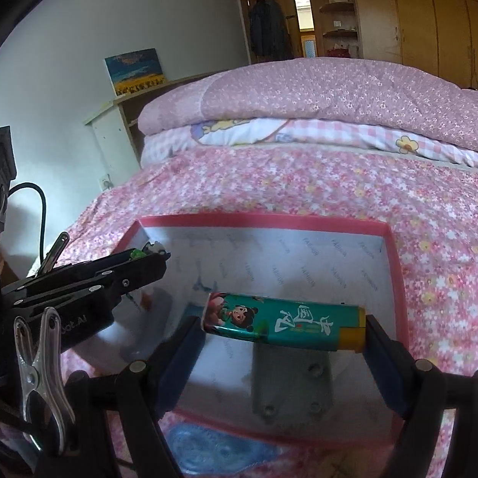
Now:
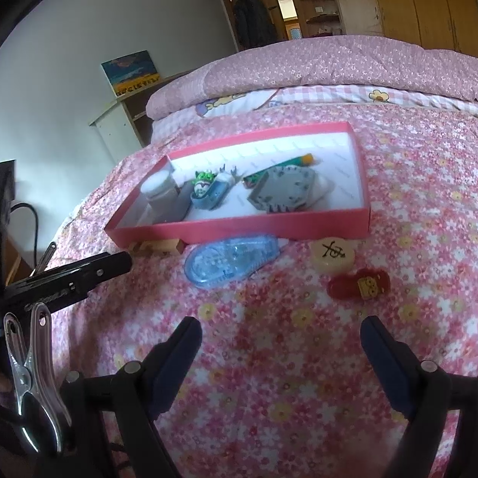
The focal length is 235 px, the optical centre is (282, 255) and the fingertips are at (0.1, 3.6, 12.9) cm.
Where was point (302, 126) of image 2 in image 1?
[322, 219]
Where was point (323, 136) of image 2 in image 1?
[349, 237]
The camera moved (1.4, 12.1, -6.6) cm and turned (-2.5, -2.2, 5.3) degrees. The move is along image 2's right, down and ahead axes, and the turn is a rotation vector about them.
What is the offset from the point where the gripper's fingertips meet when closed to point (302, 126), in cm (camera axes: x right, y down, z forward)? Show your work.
In image 1: (322, 219)
Lens distortion: too large to triangulate
Estimated depth ≈ 26.9 cm
Right of the camera ≈ 2.6 cm
Down from the camera ≈ -16.6 cm
Offset = (right, down, depth) − fingertips = (2.6, -16.6, 26.9) − (0.1, 3.6, 12.9) = (2.5, -20.2, 14.0) cm
Between the fingers? no
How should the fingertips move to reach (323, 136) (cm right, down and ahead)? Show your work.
In image 1: (349, 237)
Lens distortion: too large to triangulate
Estimated depth ≈ 27.0 cm
Right of the camera ≈ 5.2 cm
Down from the camera ≈ -15.3 cm
Offset = (right, down, depth) − fingertips = (5.2, -15.3, 27.0) − (0.1, 3.6, 12.9) = (5.1, -18.9, 14.1) cm
Between the fingers? no
